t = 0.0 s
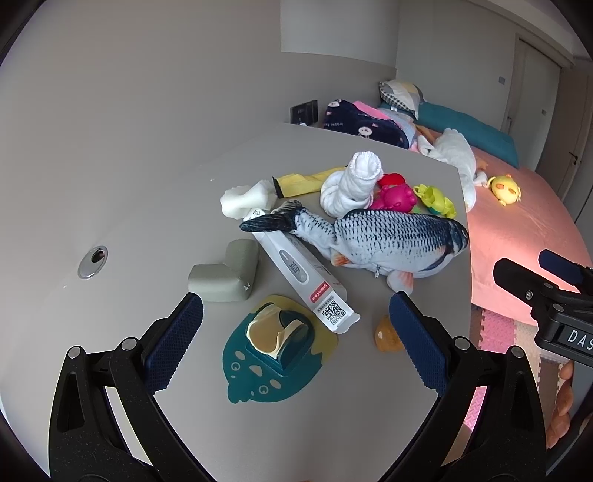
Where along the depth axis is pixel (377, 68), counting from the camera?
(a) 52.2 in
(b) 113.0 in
(a) 52.2 in
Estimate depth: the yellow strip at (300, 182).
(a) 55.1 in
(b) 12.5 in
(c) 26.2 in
(b) 12.5 in
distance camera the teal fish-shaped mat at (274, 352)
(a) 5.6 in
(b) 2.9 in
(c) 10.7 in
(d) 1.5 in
(a) 5.6 in
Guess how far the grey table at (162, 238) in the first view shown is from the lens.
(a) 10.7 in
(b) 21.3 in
(a) 10.7 in
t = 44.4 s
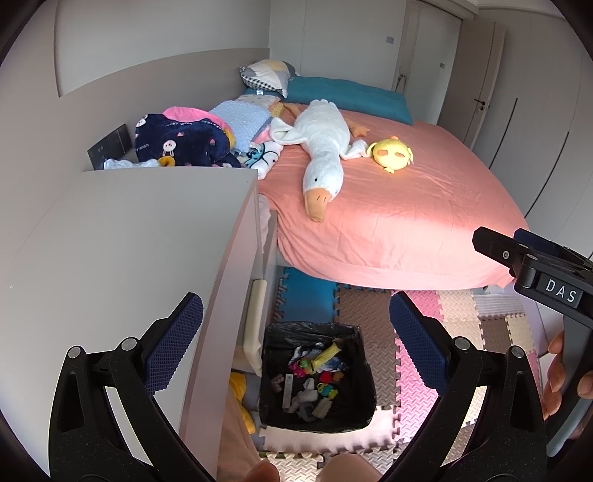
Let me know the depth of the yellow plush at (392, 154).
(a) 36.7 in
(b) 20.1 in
(a) 36.7 in
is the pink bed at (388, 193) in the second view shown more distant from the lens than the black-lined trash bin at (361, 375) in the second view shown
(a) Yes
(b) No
(a) Yes
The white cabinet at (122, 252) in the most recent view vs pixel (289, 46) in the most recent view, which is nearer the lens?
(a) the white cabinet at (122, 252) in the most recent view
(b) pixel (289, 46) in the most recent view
(a) the white cabinet at (122, 252) in the most recent view
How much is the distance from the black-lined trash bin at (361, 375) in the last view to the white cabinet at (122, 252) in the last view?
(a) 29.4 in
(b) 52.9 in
(a) 29.4 in
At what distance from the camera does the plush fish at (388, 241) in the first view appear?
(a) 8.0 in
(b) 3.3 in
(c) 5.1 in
(a) 8.0 in
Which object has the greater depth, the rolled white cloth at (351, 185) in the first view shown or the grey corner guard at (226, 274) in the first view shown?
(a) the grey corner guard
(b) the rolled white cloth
(b) the rolled white cloth
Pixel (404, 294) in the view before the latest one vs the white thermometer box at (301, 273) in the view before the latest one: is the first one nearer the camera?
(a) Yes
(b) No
(a) Yes
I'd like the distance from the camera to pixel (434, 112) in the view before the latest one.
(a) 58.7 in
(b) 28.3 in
(a) 58.7 in
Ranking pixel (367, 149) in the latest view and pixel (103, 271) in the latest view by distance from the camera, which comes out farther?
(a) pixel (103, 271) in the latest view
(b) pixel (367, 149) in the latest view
(b) pixel (367, 149) in the latest view
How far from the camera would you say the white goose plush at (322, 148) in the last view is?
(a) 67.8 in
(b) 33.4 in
(b) 33.4 in
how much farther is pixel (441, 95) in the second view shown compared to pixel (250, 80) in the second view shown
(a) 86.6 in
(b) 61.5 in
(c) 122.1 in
(b) 61.5 in
